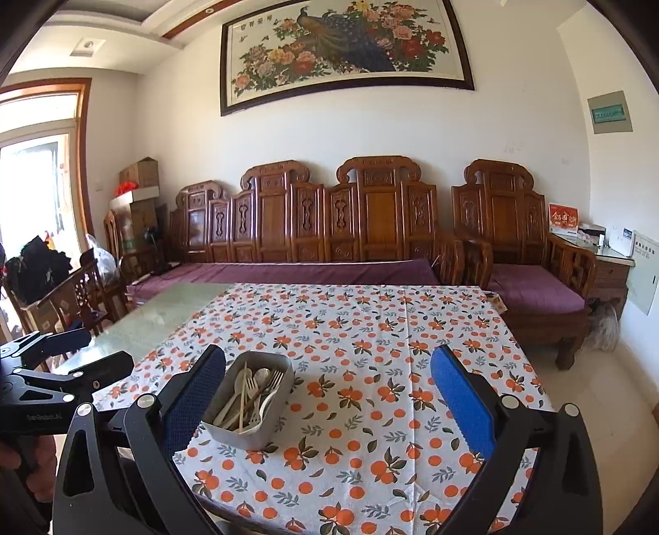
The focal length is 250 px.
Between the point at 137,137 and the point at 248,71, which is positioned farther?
the point at 137,137

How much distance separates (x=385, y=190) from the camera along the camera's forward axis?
4.768ft

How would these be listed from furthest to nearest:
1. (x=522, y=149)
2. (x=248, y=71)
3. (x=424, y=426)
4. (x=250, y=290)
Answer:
(x=248, y=71) > (x=522, y=149) > (x=250, y=290) > (x=424, y=426)

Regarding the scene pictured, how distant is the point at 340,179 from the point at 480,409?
1.588 m

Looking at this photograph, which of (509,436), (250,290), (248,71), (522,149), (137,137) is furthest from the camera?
(137,137)

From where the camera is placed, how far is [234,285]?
103.6cm

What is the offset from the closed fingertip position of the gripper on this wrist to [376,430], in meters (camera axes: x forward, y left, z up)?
(0.238, -0.080, -0.220)

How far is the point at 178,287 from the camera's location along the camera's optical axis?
106.3 cm

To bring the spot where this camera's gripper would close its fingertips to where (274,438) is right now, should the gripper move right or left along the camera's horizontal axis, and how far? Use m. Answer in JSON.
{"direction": "left", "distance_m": 0.093}

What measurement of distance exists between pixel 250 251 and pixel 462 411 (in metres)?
1.776

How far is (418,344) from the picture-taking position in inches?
22.80

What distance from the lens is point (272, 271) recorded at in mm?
1491

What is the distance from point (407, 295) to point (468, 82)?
1.483m

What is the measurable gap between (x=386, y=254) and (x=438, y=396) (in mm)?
1160

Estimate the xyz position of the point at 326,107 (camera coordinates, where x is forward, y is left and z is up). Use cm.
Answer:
(139.4, 1.1, 111.8)

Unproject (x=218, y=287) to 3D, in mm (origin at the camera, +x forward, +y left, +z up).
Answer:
(1028, 472, -44)

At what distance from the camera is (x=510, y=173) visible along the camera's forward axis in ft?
3.952

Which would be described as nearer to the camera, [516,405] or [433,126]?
[516,405]

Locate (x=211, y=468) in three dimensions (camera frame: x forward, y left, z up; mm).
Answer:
(293, 189, -309)

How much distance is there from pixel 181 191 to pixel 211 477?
214.8 cm

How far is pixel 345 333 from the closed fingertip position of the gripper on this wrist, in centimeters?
53.8

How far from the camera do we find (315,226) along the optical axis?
1.592 metres

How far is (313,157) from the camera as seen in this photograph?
1.538 m

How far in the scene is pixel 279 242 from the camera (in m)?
1.668

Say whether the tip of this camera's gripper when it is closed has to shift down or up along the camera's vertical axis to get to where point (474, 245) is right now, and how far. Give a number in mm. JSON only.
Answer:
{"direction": "up", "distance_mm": 177}

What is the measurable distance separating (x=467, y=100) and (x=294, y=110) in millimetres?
1162

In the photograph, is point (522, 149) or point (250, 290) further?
point (522, 149)
